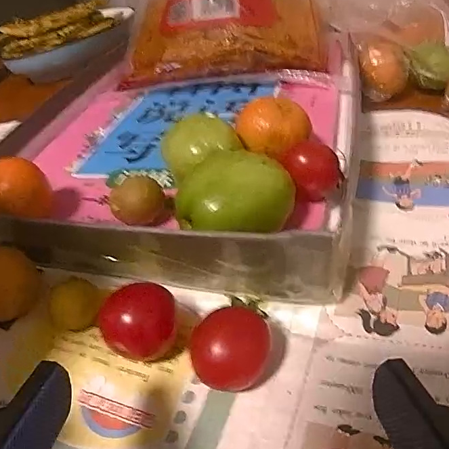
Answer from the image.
> Would a finger opening of 3in be too small for the red tomato at (x=136, y=319)? True or false?
false
> The red tomato at (x=136, y=319) is where the green fruit at (x=238, y=190) has to end up. Which way does it move, left or right?
left
> Up or down in the image: which way must the green fruit at (x=238, y=190) move to reach the red tomato at (x=136, y=319)?
down
